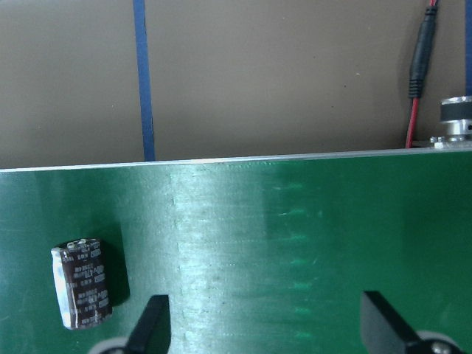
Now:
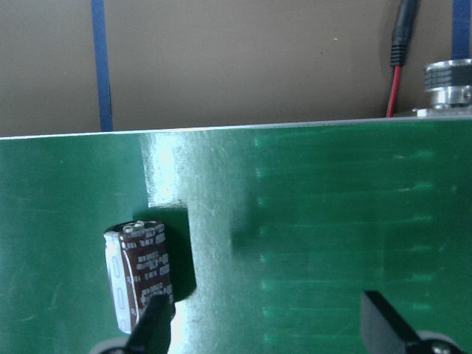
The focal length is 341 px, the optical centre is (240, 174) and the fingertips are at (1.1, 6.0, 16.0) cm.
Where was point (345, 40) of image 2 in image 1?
[366, 74]
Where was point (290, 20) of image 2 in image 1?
[316, 57]
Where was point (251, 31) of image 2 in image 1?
[280, 67]
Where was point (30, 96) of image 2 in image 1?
[80, 126]
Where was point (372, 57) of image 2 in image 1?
[391, 89]
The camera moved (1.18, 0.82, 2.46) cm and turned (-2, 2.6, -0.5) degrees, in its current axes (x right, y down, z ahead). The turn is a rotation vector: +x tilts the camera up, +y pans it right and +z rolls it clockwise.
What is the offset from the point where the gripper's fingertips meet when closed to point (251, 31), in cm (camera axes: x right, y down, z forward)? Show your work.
Match in image 1: (280, 67)
Lens distortion: small
Corrected for the turn = (280, 67) rotated by (2, -2.6, 0.5) degrees = (266, 55)
Parallax in y = 55 − 31 = 24 px
Pixels from centre = 55 − 174 = -119 px
Depth = (focal length × move down − pixels from centre × move ahead) / parallax = (341 × 0.82 − (-119) × 2.46) / 24 = (279.62 − (-292.74)) / 24 = 572.36 / 24 = 23.8 cm
Right of the camera = (x − centre x) × depth / focal length = (251 − 240) × 23.8 / 341 = 0.8 cm
Down from the camera = (y − centre y) × depth / focal length = (31 − 174) × 23.8 / 341 = -10.0 cm
From the fingertips = (right, down, depth) − fingertips = (0.8, -10.0, 23.8) − (1.1, 6.0, 16.0) = (-0.3, -16.0, 7.8) cm
Between the fingers? no
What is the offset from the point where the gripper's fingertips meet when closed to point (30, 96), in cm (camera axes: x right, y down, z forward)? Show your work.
Match in image 1: (80, 126)
Lens distortion: small
Corrected for the turn = (80, 126) rotated by (2, -2.6, 0.5) degrees = (60, 111)
Parallax in x = 60 − 30 = 30 px
Pixels from centre = 60 − 240 = -180 px
Depth = (focal length × move right − pixels from centre × move ahead) / parallax = (341 × 1.18 − (-180) × 2.46) / 30 = (402.38 − (-442.8)) / 30 = 845.18 / 30 = 28.2 cm
Right of the camera = (x − centre x) × depth / focal length = (30 − 240) × 28.2 / 341 = -17.4 cm
Down from the camera = (y − centre y) × depth / focal length = (96 − 174) × 28.2 / 341 = -6.5 cm
From the fingertips = (right, down, depth) − fingertips = (-17.4, -6.5, 28.2) − (1.1, 6.0, 16.0) = (-18.5, -12.5, 12.2) cm
Between the fingers? no
